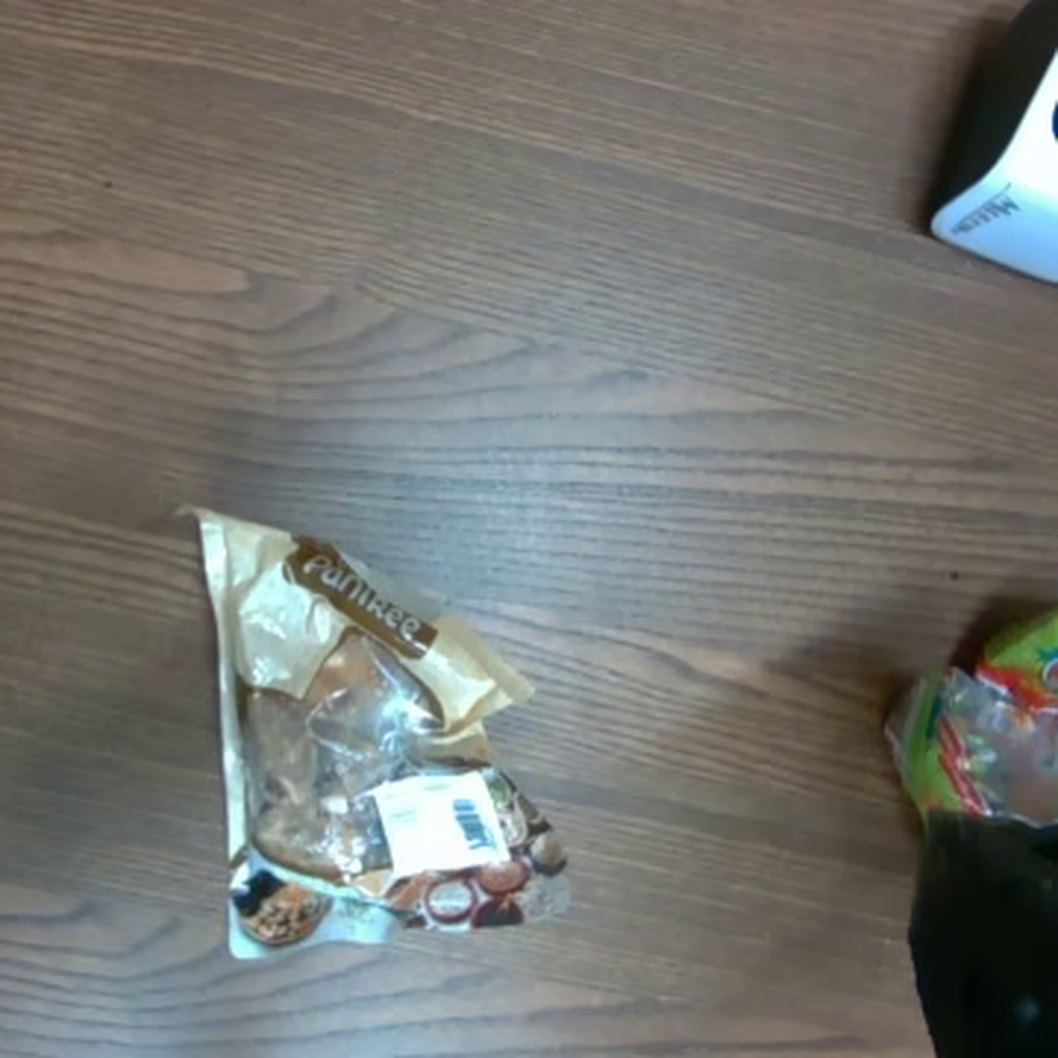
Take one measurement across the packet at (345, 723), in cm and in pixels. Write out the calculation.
Physical span ~ 12.1 cm
Endpoints: (223, 734), (499, 710)
Apparent span = sqrt((499 - 223)**2 + (734 - 710)**2) = 277 px
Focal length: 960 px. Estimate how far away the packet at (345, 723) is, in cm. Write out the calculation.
Depth = focal length * physical span / apparent span = 960 * 12.1 / 277 = 41.9 cm
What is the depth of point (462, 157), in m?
0.436
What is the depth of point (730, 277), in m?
0.448
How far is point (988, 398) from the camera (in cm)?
46.0
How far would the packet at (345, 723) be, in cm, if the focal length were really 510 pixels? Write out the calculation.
Depth = focal length * physical span / apparent span = 510 * 12.1 / 277 = 22.3 cm
